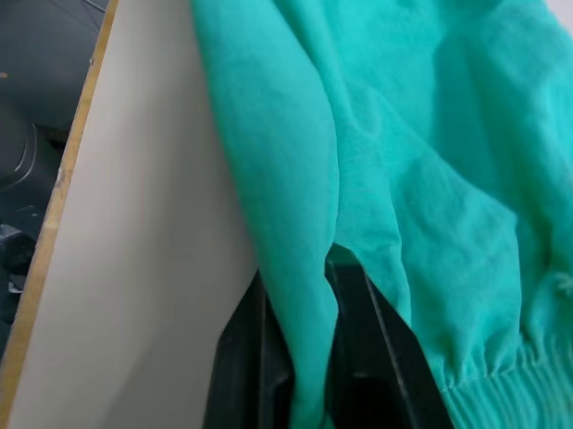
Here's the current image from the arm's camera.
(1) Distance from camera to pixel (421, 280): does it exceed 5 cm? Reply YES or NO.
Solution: YES.
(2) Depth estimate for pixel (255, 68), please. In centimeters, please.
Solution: 7.6 cm.
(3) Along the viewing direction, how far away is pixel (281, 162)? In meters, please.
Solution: 0.068 m.
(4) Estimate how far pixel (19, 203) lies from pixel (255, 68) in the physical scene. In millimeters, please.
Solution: 379 mm.
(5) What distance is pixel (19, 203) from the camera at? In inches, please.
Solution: 13.9 in.
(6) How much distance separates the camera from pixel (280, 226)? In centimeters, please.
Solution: 6.6 cm.
